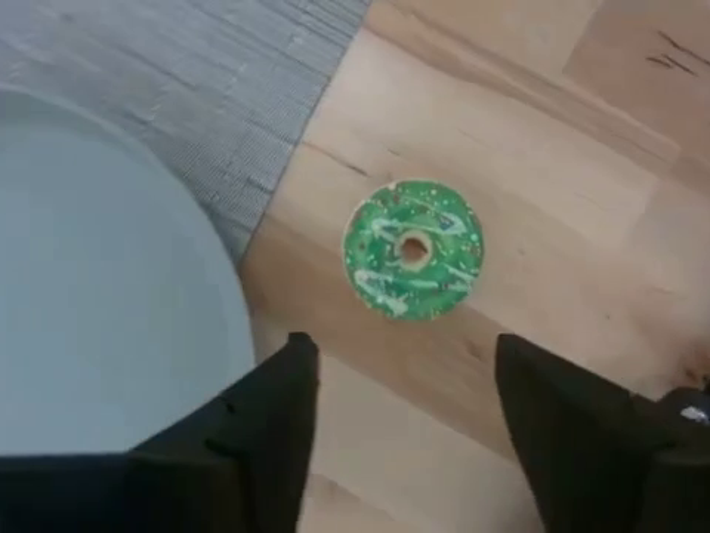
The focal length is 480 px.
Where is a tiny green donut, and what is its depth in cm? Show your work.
Position in the image: (411, 245)
Edges: (343, 250), (482, 250)
Size in the image = 482 - 343 = 139 px
Actual size: about 4.7 cm
Depth = focal length * actual size / size in the image = 480 * 4.7 / 139 = 16.2 cm
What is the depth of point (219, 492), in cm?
5.2
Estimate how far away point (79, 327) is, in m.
0.19
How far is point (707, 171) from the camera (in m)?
0.17
